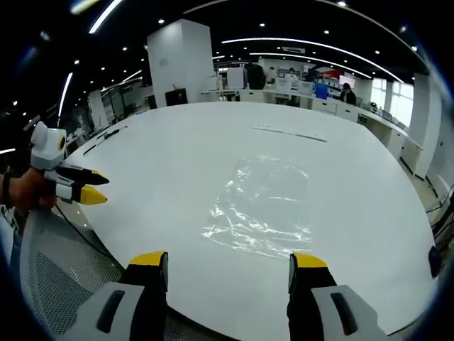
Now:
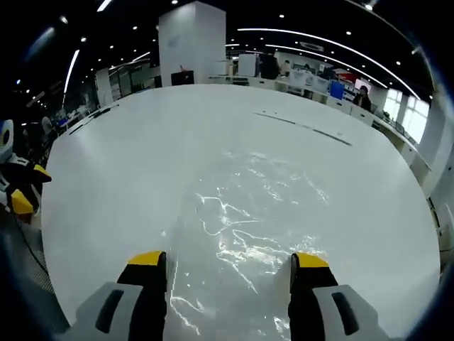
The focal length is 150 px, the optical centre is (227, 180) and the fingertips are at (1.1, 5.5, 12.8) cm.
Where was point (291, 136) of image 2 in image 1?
[278, 144]
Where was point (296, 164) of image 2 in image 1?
[285, 169]
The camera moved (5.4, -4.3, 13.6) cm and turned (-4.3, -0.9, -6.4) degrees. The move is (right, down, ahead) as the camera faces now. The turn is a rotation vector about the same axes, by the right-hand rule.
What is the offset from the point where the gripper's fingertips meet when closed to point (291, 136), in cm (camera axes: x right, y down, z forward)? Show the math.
In image 1: (278, 144)
Lens distortion: small
With the camera's turn undone = (278, 144) rotated by (4.3, 0.9, 6.4) degrees = (286, 138)
Shift in x = 286 - 291 = -5 px, too small to triangulate
Depth ~ 30.3 cm
Right of the camera ~ 14.2 cm
Down from the camera ~ -9.9 cm
From the fingertips = (right, down, depth) - fingertips = (14.2, -9.9, 30.3) - (1.1, 5.5, 12.8) = (13.1, -15.4, 17.5) cm
Would the fingertips close on that exact spot? no
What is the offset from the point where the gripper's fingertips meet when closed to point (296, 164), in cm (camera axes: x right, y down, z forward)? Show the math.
In image 1: (285, 169)
Lens distortion: small
With the camera's turn undone = (285, 169) rotated by (4.3, 0.9, 6.4) degrees = (290, 164)
Shift in x = 290 - 296 = -6 px, too small to triangulate
Depth ~ 22.8 cm
Right of the camera ~ 11.5 cm
Down from the camera ~ -2.7 cm
From the fingertips = (right, down, depth) - fingertips = (11.5, -2.7, 22.8) - (1.1, 5.5, 12.8) = (10.4, -8.2, 10.0) cm
Would the fingertips close on that exact spot? no
